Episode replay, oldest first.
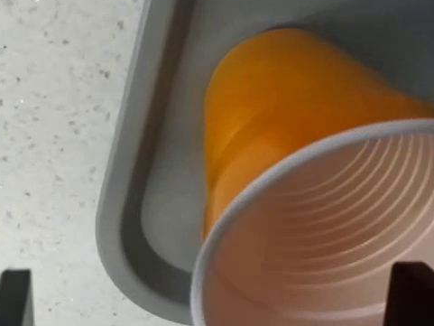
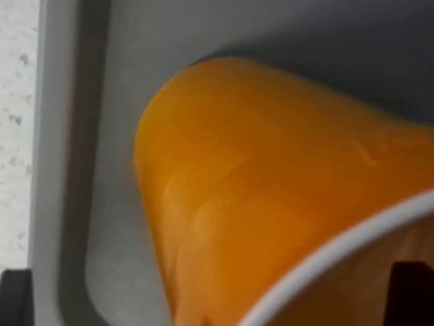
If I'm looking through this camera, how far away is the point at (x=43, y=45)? 186 mm
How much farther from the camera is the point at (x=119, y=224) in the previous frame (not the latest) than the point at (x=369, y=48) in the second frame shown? 61 mm
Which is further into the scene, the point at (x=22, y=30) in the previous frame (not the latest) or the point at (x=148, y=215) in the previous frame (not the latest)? the point at (x=148, y=215) in the previous frame (not the latest)
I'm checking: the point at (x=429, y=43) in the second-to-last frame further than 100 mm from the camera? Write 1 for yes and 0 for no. 1
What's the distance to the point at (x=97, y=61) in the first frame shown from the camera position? 259 mm
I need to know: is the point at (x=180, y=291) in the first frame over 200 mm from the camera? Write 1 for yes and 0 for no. 1
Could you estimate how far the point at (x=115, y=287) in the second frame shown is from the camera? 241 mm
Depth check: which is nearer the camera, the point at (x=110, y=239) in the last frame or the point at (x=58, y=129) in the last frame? the point at (x=58, y=129) in the last frame
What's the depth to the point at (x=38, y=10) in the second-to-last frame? 246 mm
